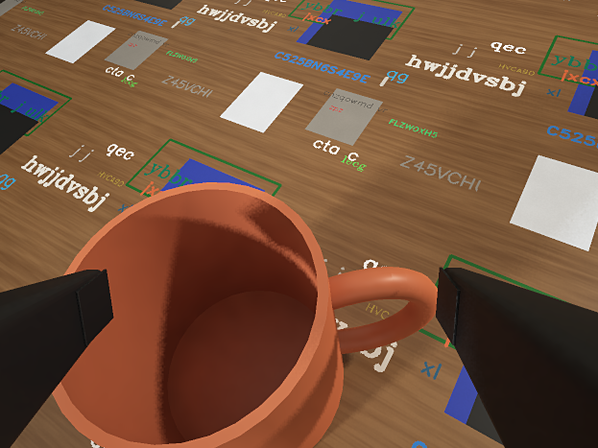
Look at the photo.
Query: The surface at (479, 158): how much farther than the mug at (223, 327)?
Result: about 3.9 cm
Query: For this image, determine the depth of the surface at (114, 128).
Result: about 29.7 cm
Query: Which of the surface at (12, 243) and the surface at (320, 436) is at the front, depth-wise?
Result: the surface at (320, 436)
